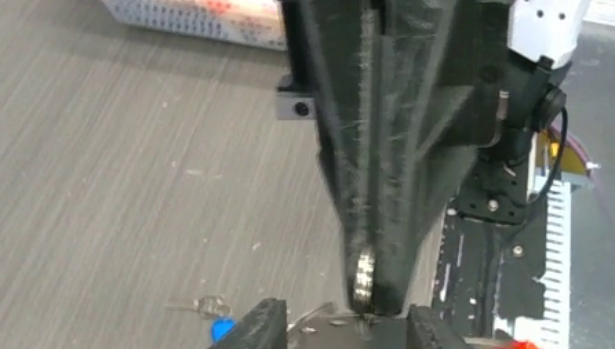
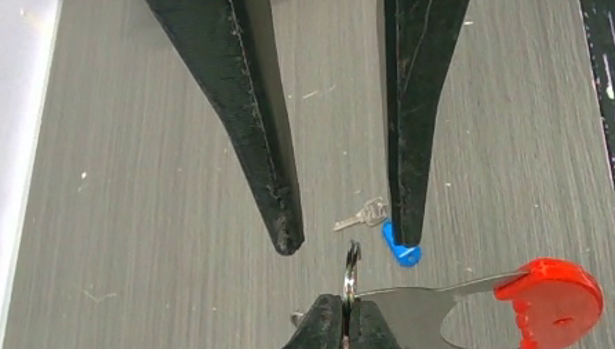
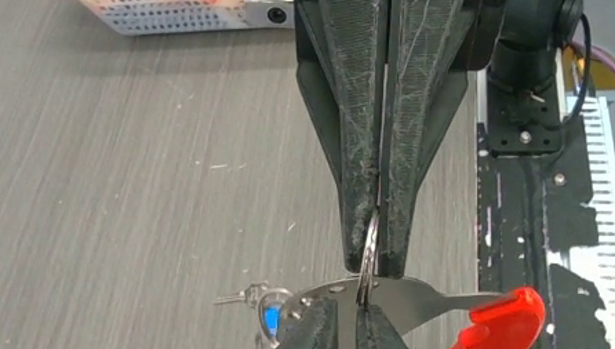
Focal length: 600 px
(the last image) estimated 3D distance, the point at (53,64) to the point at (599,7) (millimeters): 654
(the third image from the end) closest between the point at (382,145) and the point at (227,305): point at (382,145)
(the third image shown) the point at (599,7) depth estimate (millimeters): 657
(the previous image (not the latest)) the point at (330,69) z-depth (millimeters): 620
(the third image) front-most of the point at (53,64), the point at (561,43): point at (561,43)
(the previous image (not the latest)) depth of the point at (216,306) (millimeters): 581
